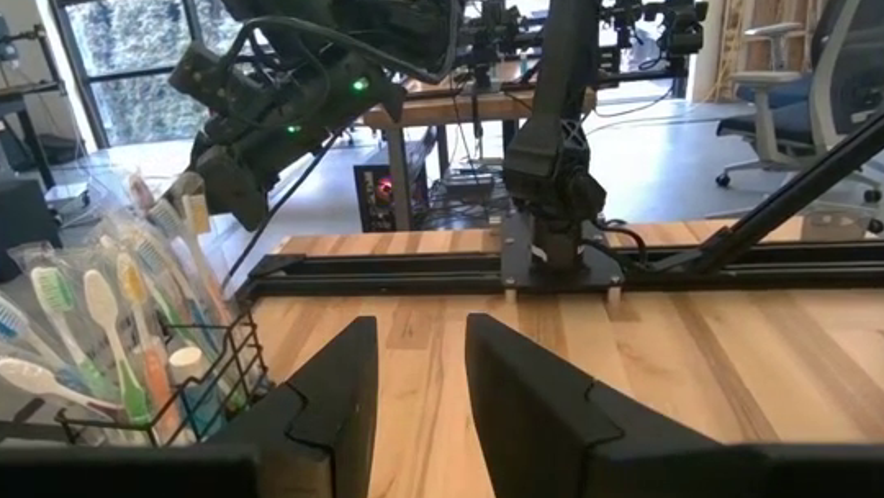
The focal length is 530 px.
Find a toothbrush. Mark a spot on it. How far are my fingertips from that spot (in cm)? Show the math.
Where the fingertips would meet: at (427, 335), depth ≈ 11.0 cm
Toothbrush: at (53, 289), depth ≈ 31.8 cm
Forward = object depth − fingertip depth = 31.8 − 11.0 = 20.8 cm
Right of the fingertips ≈ -20.7 cm
Down from the fingertips ≈ 0.9 cm
Total distance = √(forward² + right² + down²) = √(20.8² + (-20.7)² + 0.9²) = 29.4 cm
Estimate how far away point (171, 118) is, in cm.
497.5
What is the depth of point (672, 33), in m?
1.529
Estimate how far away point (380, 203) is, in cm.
254.6
